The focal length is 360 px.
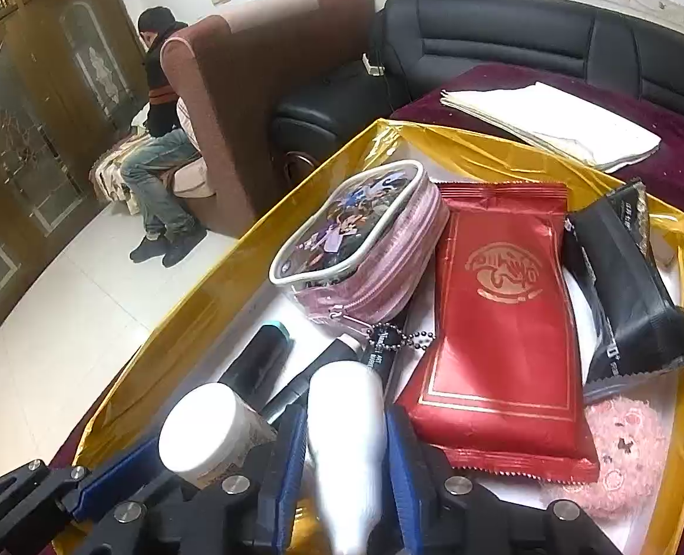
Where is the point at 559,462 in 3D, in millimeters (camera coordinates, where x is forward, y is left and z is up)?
(95, -75, -61)

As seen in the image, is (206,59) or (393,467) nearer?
(393,467)

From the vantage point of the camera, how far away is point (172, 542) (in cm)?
5.7

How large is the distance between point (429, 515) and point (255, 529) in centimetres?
3.8

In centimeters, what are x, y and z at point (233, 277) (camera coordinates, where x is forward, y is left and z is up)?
(18.2, 5.6, 0.1)

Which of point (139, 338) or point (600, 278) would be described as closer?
point (600, 278)

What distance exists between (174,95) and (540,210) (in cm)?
136.2

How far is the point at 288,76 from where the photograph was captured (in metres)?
1.16

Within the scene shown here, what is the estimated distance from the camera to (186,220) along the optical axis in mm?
1602

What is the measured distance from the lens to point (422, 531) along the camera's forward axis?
0.203 feet

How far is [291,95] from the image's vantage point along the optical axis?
1162mm

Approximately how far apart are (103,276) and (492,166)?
2092 mm

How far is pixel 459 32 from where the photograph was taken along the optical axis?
3.485 feet

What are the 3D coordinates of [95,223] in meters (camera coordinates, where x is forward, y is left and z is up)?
(2.288, 1.868, 0.468)

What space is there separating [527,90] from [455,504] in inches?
18.36

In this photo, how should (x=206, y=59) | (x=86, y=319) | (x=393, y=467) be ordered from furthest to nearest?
1. (x=86, y=319)
2. (x=206, y=59)
3. (x=393, y=467)

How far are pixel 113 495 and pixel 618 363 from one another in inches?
7.98

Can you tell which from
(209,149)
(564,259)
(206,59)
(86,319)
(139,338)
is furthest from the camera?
(86,319)

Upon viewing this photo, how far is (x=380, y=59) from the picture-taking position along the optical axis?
50.18 inches

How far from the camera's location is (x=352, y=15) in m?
1.25

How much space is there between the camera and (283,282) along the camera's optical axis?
0.554 feet

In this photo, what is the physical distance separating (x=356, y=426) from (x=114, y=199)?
2.45 meters

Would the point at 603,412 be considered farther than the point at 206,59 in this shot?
No
